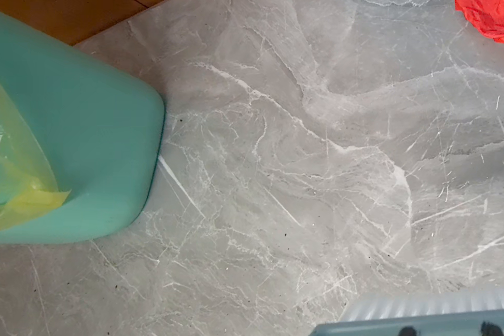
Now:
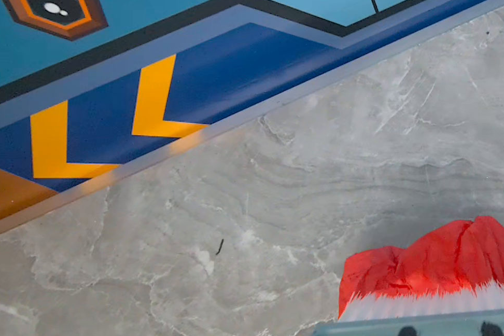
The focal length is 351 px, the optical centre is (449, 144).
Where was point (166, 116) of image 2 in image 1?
out of view
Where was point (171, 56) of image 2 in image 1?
out of view
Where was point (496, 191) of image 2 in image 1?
out of view
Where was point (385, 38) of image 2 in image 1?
out of view
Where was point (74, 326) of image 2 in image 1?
out of view
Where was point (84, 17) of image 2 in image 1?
out of view
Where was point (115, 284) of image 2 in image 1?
out of view
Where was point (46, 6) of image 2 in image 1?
out of view
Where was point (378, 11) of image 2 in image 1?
out of view
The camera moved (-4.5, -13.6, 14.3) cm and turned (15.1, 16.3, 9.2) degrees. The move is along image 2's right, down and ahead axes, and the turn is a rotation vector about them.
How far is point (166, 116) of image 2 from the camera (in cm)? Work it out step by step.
Match in image 1: out of view, so can't triangulate
Depth ≈ 30.6 cm
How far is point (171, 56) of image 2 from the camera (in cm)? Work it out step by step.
Match in image 1: out of view, so can't triangulate
Depth ≈ 27.1 cm
